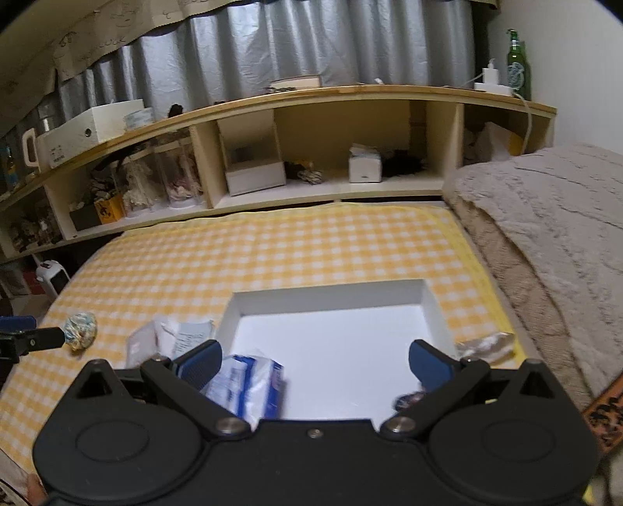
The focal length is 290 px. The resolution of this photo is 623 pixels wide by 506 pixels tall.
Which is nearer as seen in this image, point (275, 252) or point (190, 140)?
point (275, 252)

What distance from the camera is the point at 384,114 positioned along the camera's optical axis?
0.84m

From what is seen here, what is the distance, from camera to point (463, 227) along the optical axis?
626 millimetres

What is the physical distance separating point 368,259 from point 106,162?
0.88m

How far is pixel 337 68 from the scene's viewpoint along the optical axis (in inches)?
31.63

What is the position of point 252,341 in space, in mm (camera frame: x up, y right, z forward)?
(-112, -103, 436)

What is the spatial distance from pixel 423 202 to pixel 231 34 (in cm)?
85.2

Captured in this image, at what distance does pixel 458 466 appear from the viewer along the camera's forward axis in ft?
0.13

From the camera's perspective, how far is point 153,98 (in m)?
0.82

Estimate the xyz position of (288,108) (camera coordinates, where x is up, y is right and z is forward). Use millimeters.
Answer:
(514, -94, 817)

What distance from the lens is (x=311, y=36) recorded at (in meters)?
0.73

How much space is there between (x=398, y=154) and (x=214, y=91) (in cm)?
68.6

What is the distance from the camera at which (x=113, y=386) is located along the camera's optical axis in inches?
2.40

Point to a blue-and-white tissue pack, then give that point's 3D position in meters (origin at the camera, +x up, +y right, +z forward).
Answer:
[249,383], at (-0.137, -0.082, 0.323)

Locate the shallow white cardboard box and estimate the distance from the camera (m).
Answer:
(331,296), 0.460 m

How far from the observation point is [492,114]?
2.578 feet

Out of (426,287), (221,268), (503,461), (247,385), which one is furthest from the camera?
(221,268)

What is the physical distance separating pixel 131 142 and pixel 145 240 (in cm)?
29.3

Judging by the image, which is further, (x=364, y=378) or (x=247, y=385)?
(x=364, y=378)
